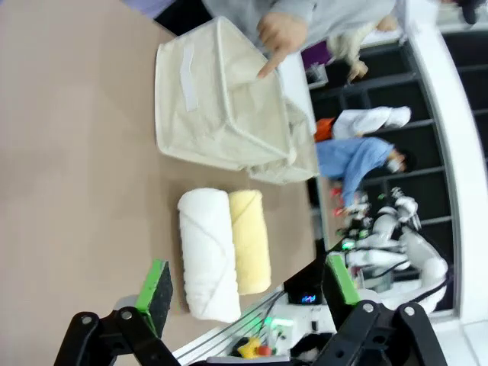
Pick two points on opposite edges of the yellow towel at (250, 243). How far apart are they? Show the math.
Actual size ≈ 20.5 cm
Edges: (245, 191), (255, 292)
Size in pixels = √((255 - 245)² + (292 - 191)²) = 101 px
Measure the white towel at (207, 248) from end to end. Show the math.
Actual size ≈ 20.5 cm
Edges: (201, 188), (214, 319)
Size in pixels = √((214 - 201)² + (319 - 188)²) = 132 px
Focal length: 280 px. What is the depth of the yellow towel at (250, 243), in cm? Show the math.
Distance = focal length × actual size / size in pixels = 280 × 20.5 / 101 = 56.8 cm
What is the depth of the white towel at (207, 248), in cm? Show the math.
Distance = focal length × actual size / size in pixels = 280 × 20.5 / 132 = 43.5 cm
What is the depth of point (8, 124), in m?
0.212
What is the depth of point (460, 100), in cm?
284.5
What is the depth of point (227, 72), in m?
0.581
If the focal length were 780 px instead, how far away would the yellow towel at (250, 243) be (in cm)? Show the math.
Distance = focal length × actual size / size in pixels = 780 × 20.5 / 101 = 158.3 cm
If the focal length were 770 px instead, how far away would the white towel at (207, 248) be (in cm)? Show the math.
Distance = focal length × actual size / size in pixels = 770 × 20.5 / 132 = 119.6 cm
